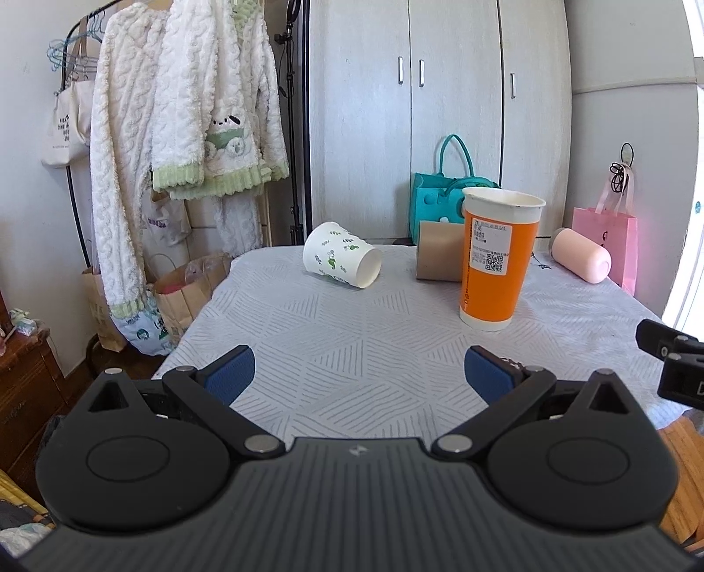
Input: Pick the nearer of point [415, 156] and the tall orange cup at [499, 260].
Output: The tall orange cup at [499, 260].
Input: depth check: the white leaf-printed cup at [341, 255] vs point [119, 121], which is farther
Output: Point [119, 121].
Input: How much distance lies between the tall orange cup at [499, 260] and the white leaf-printed cup at [341, 255], point to point in mm?
Output: ~187 millimetres.
Input: What's the z-distance of point [476, 21] from the camera in mm?
Output: ~873 millimetres.
